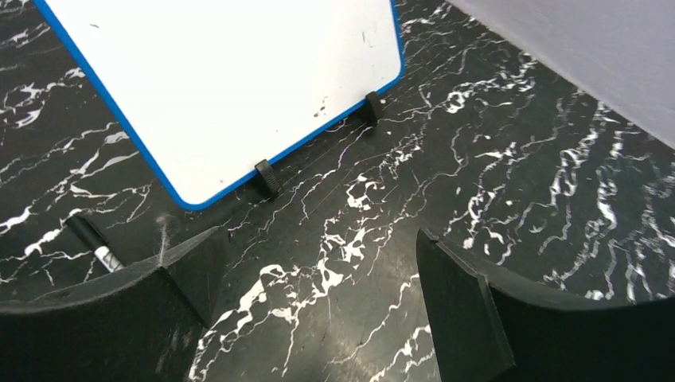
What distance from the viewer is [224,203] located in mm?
333

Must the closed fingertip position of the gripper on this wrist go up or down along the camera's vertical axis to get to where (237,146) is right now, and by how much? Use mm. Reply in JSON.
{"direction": "up", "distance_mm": 60}

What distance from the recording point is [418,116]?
1.384ft

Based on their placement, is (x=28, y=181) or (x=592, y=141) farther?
(x=592, y=141)

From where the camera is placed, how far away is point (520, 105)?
1.505ft

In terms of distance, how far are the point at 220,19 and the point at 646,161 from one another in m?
0.530

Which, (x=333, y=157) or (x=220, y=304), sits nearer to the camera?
(x=220, y=304)

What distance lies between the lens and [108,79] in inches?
9.11

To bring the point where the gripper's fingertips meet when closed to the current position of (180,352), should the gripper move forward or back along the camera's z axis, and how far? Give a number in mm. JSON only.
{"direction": "back", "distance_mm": 45}

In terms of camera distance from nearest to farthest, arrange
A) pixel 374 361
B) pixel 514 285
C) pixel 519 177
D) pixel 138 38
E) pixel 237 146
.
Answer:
pixel 514 285
pixel 138 38
pixel 374 361
pixel 237 146
pixel 519 177

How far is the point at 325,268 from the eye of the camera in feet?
1.040

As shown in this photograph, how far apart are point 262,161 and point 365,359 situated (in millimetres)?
194

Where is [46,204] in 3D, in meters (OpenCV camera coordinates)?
(-0.264, 0.009, 0.309)

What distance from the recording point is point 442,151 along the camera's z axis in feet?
1.319

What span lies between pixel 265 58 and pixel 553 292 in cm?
28.5

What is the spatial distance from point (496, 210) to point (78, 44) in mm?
388

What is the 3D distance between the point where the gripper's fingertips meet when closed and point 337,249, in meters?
0.182

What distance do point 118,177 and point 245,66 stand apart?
0.551ft

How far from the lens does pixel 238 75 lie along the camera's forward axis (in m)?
0.286

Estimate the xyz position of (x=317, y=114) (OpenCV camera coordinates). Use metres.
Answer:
(-0.021, -0.081, 0.352)

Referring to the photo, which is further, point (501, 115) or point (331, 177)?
point (501, 115)

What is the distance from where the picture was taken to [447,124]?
16.66 inches

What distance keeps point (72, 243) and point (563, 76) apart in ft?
2.099

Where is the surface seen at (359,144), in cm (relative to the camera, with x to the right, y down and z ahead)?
(2.4, -5.6, 39.0)

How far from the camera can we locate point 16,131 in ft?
1.111

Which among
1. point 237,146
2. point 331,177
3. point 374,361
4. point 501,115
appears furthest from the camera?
point 501,115

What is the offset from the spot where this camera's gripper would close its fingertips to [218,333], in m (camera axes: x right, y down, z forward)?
(-0.089, 0.096, 0.130)
